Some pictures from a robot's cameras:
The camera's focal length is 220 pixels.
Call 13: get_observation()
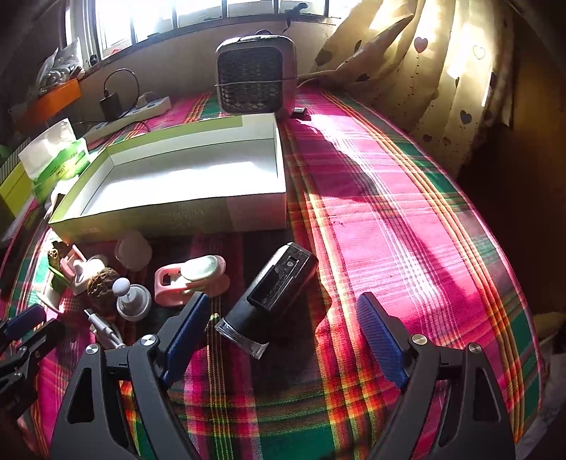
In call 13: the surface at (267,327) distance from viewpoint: 4.0 inches
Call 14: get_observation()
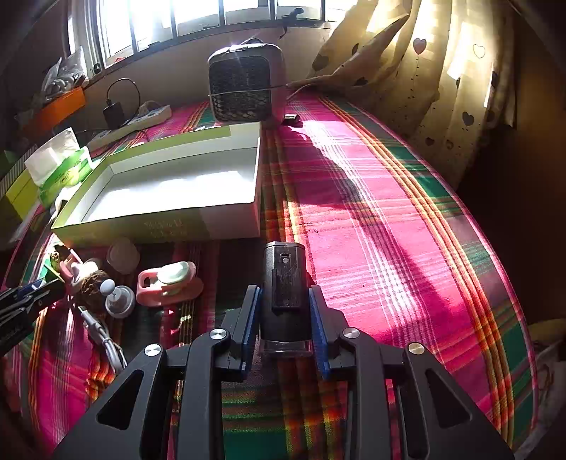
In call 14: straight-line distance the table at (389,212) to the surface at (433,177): 4.4 inches
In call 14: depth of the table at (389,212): 6.9 inches
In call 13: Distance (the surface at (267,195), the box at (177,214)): 2.4 inches
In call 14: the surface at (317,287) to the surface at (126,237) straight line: 6.0 inches
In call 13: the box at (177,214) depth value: 5.3 inches
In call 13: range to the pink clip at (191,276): 4.4 inches
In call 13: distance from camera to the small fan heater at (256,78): 8.9 inches
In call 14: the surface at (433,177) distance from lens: 8.3 inches
